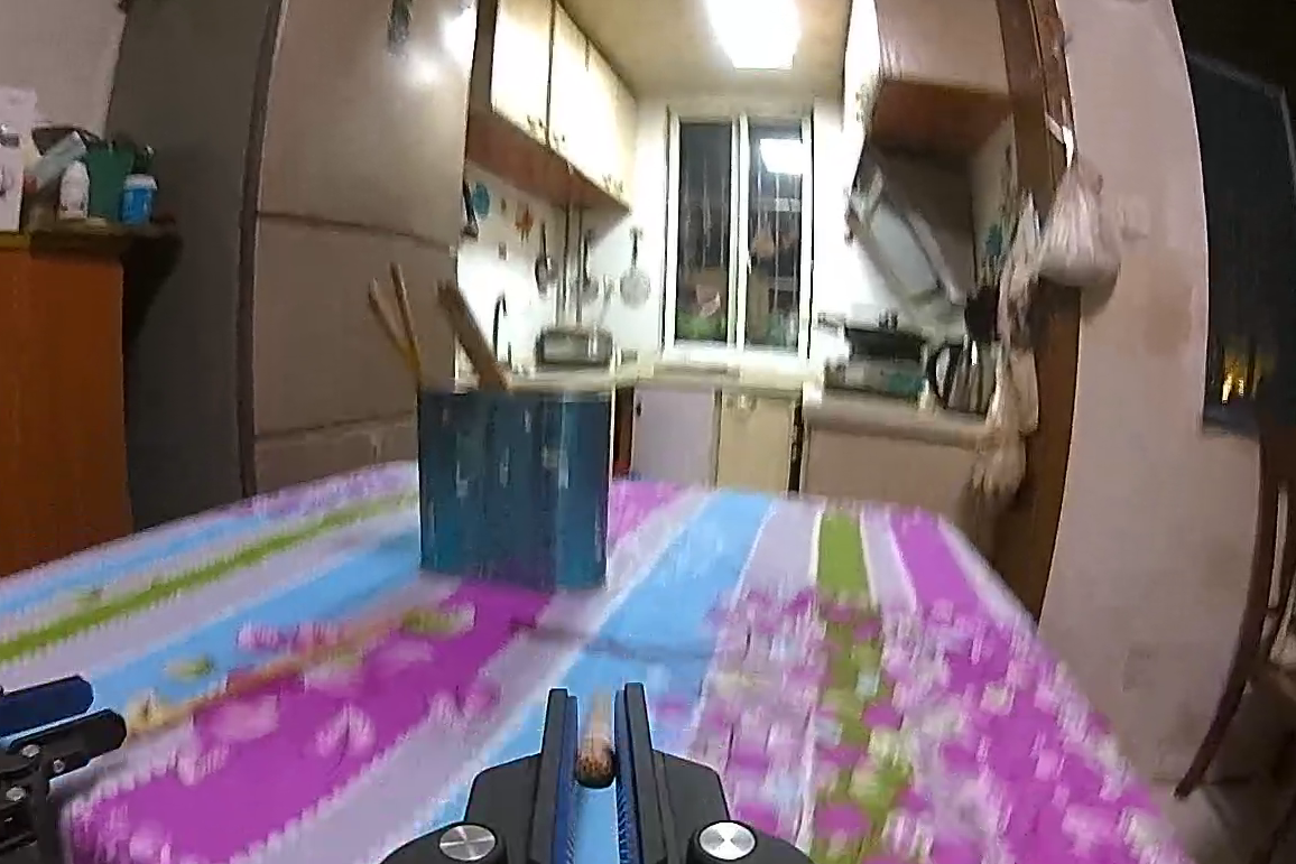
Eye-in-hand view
(1) Estimate the blue holder near x=515, y=473's real width, not how big it looks in the image. Answer in mm. A rough figure will do. Say it as you would aloud.
Solution: one hundred thirty-eight millimetres
(2) Can you tell how far the blue holder near x=515, y=473 is from the camera? Answer in mm. A rough figure will do. Say it as you would aloud.
Solution: four hundred sixty-six millimetres
(3) Give me the direct distance from the blue holder near x=515, y=473 to the tall fridge near x=290, y=83. Answer in mm. A rough figure will do. Say it as you would aloud.
Solution: eight hundred seventy-one millimetres
